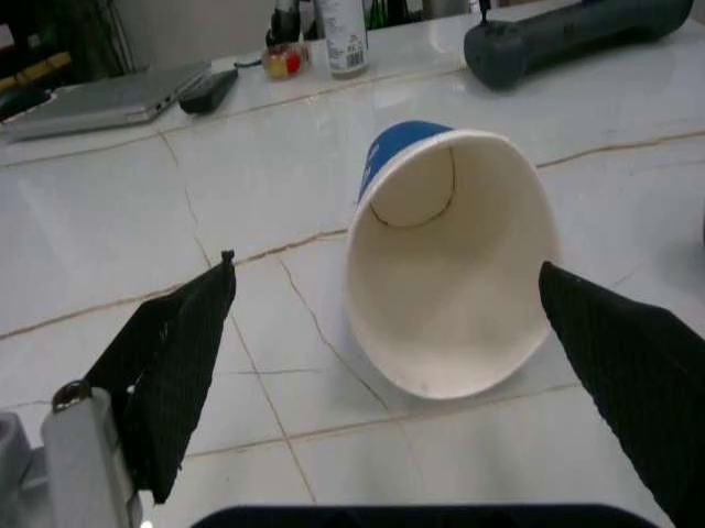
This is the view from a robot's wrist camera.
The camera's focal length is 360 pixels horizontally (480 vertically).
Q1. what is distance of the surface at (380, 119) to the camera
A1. It's 0.325 metres away.

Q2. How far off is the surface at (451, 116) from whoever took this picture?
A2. Its depth is about 0.300 metres.

